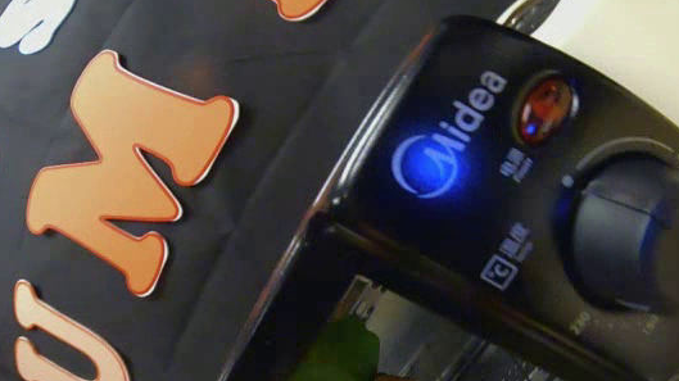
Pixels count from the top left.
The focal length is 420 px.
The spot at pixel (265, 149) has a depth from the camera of 0.528 meters.
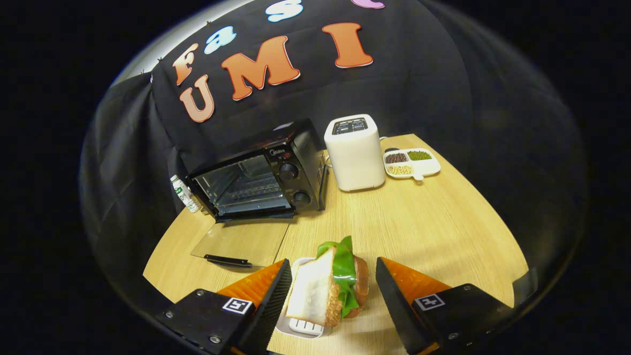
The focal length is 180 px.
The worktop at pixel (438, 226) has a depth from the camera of 0.229 meters.
